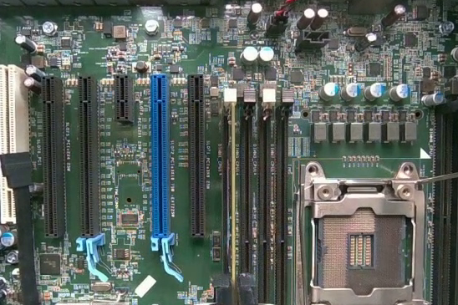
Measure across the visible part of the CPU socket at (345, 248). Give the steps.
Real size ≈ 7.5 cm
Endpoints: (297, 248), (424, 248)
Size in pixels = 424 - 297 = 127 px
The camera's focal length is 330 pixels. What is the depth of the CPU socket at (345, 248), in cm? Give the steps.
Distance = focal length × real size / size in pixels = 330 × 7.5 / 127 = 19.5 cm
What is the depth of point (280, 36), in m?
0.188
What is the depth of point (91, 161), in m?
0.183
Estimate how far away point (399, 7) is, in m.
0.176
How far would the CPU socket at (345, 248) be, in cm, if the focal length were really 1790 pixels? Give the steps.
Distance = focal length × real size / size in pixels = 1790 × 7.5 / 127 = 105.7 cm
